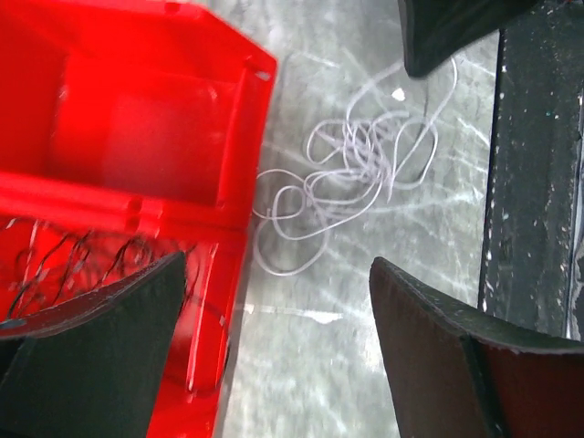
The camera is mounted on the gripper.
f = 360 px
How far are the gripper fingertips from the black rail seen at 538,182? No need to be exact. 0.23 metres.
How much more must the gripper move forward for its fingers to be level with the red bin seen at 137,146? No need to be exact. 0.13 metres.
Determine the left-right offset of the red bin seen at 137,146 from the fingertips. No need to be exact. Left 0.11 metres.
